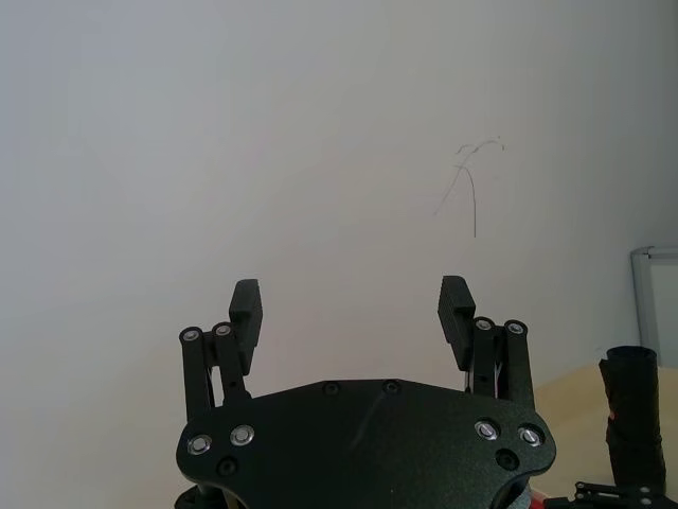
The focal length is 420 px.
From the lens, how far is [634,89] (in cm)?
83.2

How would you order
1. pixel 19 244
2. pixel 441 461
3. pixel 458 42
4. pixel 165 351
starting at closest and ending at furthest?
1. pixel 441 461
2. pixel 19 244
3. pixel 165 351
4. pixel 458 42

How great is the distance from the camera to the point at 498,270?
65.8 cm

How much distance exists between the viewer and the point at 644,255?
0.811 m

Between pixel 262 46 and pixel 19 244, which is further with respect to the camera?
pixel 262 46

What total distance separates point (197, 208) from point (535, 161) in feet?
1.828

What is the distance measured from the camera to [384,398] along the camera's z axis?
108 mm

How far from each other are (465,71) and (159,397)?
0.608 m

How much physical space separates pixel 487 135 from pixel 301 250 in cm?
36.6

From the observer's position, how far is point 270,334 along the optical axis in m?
0.484

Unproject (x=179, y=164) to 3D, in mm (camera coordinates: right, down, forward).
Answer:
(-169, -100, 440)

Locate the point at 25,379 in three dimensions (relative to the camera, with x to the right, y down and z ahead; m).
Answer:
(-0.286, 0.109, 0.378)

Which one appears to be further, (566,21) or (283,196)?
(566,21)

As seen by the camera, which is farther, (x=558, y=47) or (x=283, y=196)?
(x=558, y=47)

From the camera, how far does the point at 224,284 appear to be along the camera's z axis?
461 millimetres

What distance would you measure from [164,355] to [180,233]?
0.128 meters

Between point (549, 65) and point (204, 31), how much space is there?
58.5 cm

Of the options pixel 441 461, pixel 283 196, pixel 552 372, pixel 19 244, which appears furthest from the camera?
pixel 552 372

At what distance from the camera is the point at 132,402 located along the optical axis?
417 mm

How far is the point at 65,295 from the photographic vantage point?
0.392 meters

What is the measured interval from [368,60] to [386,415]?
54.3 cm

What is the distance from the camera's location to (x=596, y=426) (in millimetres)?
596

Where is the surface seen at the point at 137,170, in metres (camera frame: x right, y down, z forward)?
(-0.205, -0.090, 0.421)
